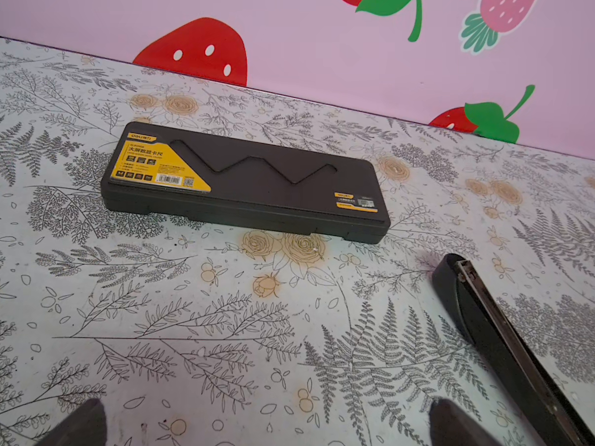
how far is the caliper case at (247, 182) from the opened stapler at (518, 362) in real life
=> 23.9 centimeters.
